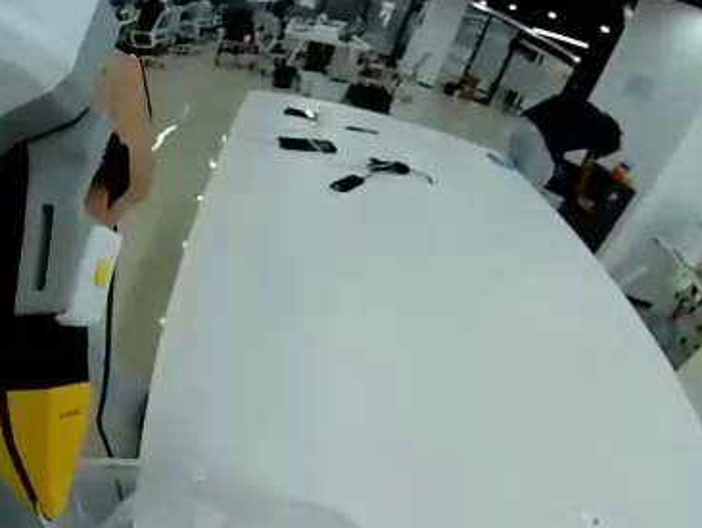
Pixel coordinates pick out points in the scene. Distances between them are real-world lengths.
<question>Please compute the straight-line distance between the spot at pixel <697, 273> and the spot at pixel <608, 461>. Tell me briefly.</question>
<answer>Close to 90 in.</answer>
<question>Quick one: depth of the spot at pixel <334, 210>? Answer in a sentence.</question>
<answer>I'd say 34 in.</answer>
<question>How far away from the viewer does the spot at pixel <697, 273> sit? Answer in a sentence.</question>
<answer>That's 75 in.</answer>
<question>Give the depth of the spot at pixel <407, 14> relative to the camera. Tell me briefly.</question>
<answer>Close to 211 in.</answer>
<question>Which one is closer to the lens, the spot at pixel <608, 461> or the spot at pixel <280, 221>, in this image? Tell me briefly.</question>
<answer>the spot at pixel <608, 461></answer>
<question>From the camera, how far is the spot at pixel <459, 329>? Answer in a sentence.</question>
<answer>I'd say 26 in.</answer>
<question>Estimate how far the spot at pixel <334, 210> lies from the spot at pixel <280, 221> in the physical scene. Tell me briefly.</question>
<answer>Straight line: 6 in.</answer>
